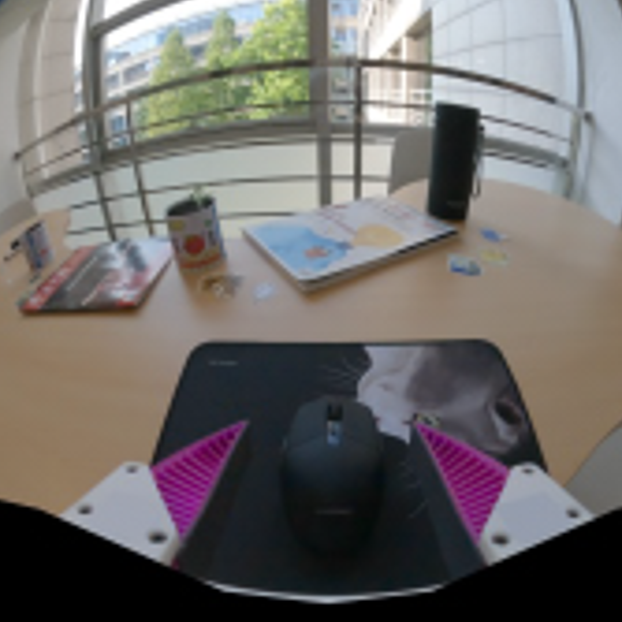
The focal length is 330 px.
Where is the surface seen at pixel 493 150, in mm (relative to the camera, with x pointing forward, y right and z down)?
(1479, 1030, -919)

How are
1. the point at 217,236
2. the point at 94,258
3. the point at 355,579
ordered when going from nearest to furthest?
the point at 355,579 < the point at 217,236 < the point at 94,258

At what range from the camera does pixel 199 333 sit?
1.054 ft

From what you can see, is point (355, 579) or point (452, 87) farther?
point (452, 87)

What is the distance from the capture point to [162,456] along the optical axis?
0.688 ft

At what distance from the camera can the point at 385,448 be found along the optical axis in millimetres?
211

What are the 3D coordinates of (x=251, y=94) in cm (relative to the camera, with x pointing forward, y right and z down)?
(141.4, -32.9, -112.8)

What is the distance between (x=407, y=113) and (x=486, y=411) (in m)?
1.643

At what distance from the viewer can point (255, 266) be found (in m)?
0.421

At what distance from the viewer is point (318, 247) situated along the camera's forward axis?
0.429 m

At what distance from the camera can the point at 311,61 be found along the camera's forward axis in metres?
1.240

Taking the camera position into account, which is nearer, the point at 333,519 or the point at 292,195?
the point at 333,519

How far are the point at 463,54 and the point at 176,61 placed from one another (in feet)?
5.886

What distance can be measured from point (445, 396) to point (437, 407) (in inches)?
0.54

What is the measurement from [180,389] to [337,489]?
169mm

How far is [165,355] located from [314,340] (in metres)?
0.148

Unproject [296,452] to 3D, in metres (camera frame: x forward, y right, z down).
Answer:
(0.176, -0.009, 0.082)

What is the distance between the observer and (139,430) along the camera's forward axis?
229 millimetres

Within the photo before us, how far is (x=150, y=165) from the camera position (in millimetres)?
1662

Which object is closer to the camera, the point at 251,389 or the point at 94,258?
the point at 251,389

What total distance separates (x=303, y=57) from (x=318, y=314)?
5.272 feet

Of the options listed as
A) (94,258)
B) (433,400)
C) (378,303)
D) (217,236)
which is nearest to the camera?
(433,400)

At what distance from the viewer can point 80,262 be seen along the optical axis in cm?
47.7
